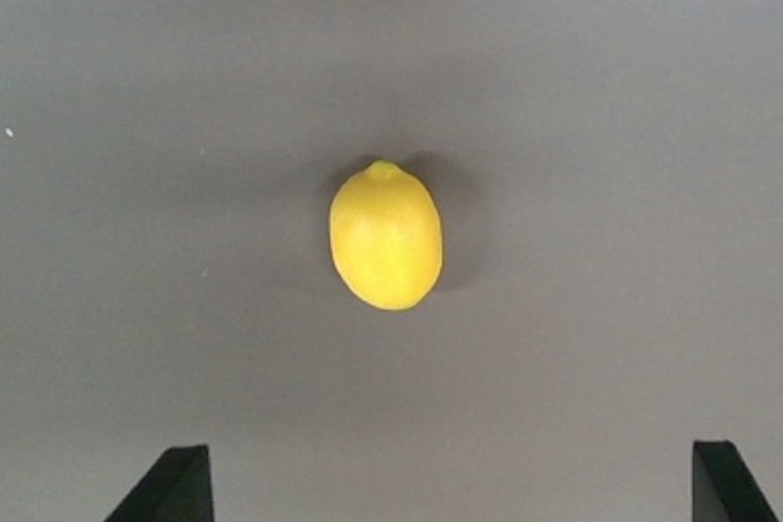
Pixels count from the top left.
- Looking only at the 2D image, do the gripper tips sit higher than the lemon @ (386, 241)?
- No.
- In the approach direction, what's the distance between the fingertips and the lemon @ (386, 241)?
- About 293 millimetres along the axis.
